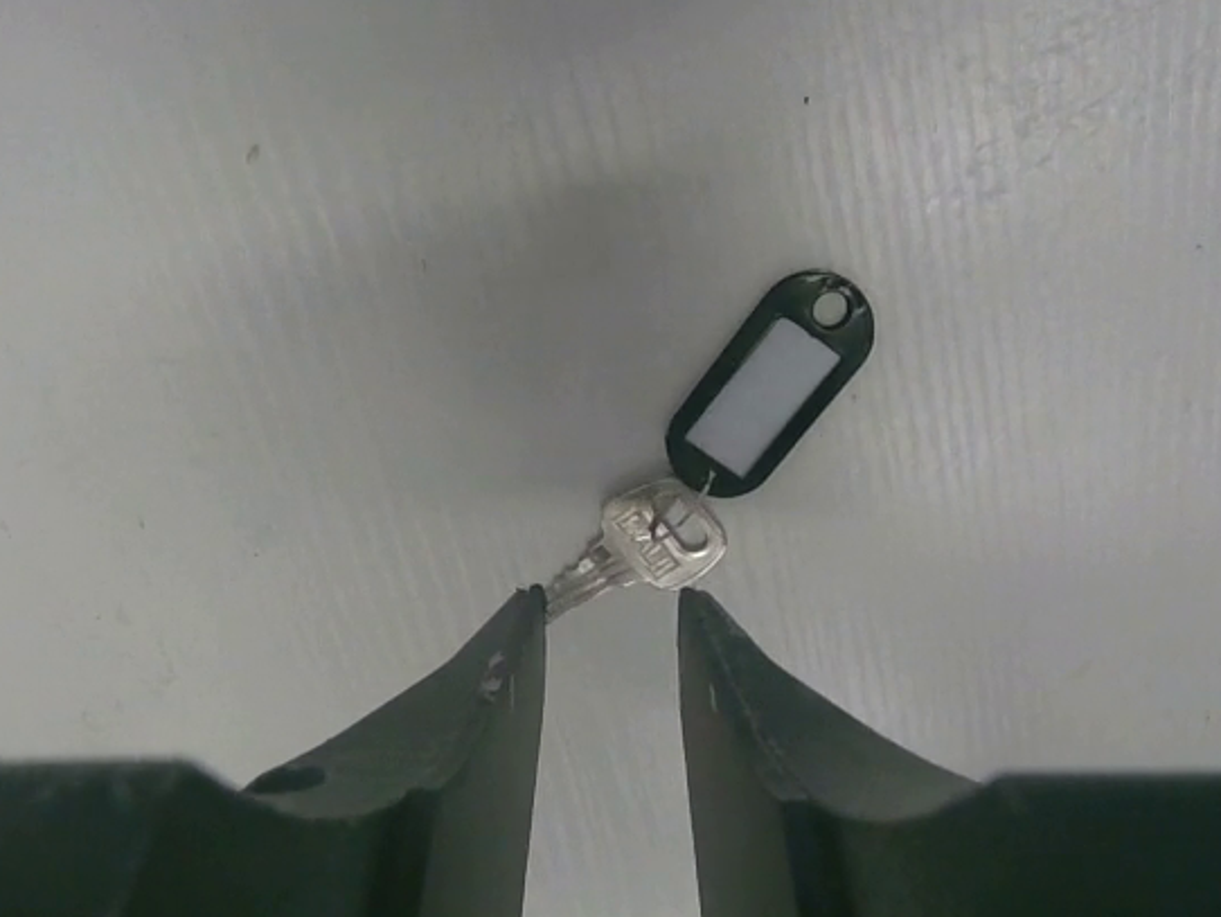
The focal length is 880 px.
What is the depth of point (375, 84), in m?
0.151
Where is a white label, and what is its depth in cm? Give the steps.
Location: (787, 363)
Opposite edges: (713, 458), (810, 336)
Span in the image = √((810 - 713)² + (458 - 336)²) = 156 px
True span ≈ 2.9 cm
Depth = focal length × true span / span in the image = 880 × 2.9 / 156 = 16.4 cm
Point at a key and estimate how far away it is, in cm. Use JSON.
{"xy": [663, 537], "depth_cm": 17.9}
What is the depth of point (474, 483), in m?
0.179
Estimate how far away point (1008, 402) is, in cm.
16.2
